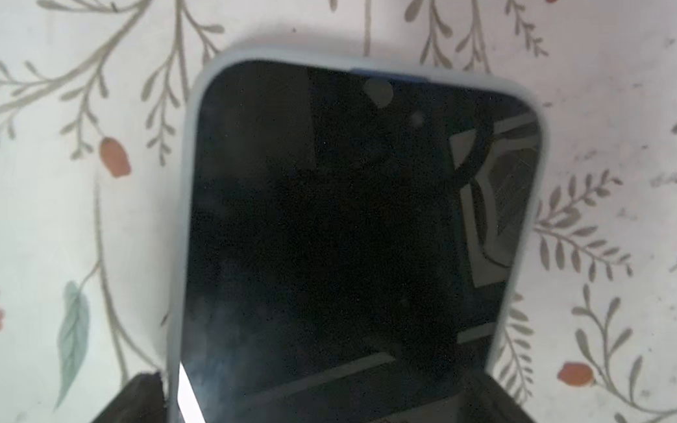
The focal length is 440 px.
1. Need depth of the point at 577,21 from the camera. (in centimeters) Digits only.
9.5
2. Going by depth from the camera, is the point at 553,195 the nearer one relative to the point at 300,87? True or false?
False
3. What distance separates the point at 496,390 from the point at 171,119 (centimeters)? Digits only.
8.1
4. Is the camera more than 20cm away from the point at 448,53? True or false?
False
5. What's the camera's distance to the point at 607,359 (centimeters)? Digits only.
13.1
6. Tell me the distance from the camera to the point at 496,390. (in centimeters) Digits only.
8.9
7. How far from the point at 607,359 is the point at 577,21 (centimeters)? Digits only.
8.7
